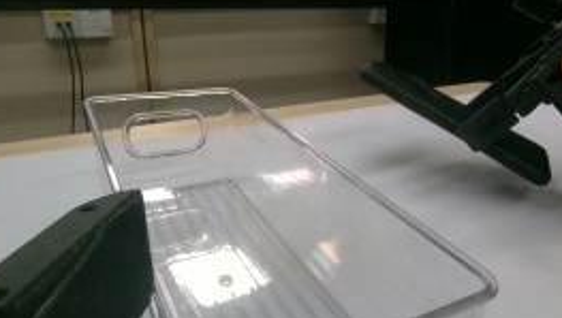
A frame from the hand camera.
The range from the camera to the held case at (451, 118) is 34.2cm.
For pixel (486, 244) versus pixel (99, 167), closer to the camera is pixel (486, 244).
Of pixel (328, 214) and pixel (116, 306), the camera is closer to pixel (116, 306).
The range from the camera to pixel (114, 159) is 33.2cm.
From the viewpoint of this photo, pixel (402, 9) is 152.3cm away.
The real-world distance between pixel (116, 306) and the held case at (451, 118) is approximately 31.0cm.
